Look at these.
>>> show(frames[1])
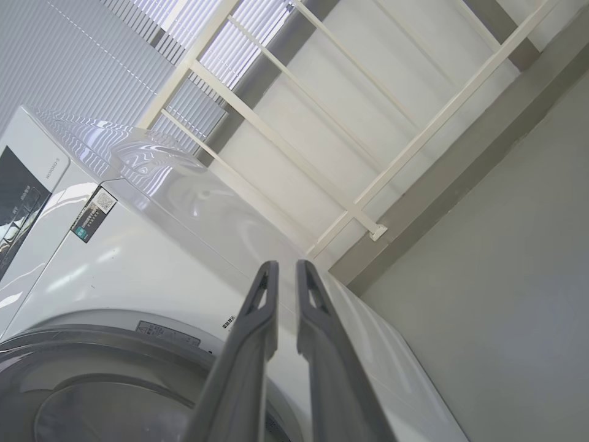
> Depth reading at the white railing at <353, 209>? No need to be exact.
~112cm
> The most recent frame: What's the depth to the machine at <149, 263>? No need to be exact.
~32cm
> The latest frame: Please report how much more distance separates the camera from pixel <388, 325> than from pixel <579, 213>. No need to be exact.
~18cm
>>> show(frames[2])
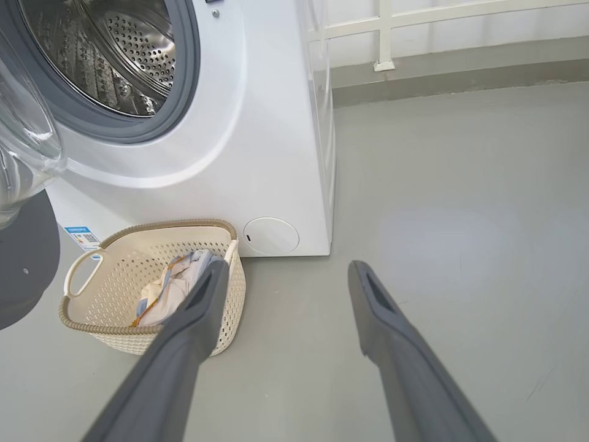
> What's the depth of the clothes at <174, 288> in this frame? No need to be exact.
~48cm
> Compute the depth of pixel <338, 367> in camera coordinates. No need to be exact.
~44cm
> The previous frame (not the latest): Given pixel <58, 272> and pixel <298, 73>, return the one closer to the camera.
pixel <58, 272>
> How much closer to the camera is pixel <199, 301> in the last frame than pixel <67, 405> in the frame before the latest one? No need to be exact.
29cm
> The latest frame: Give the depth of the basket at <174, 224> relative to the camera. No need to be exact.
~55cm
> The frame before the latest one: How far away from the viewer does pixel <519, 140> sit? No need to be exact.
~99cm
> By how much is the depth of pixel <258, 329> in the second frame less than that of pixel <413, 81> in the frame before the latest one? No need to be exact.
56cm
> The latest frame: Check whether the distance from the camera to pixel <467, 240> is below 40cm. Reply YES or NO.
NO
